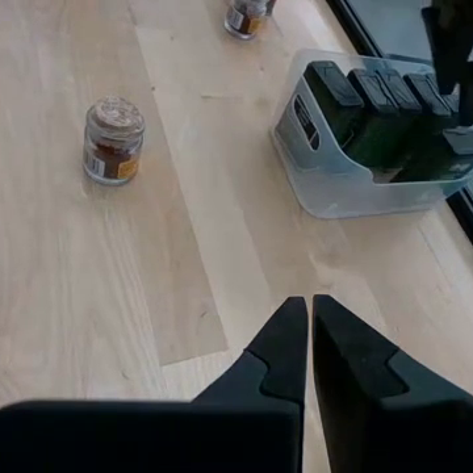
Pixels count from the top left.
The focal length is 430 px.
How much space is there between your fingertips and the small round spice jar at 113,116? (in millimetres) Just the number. 239
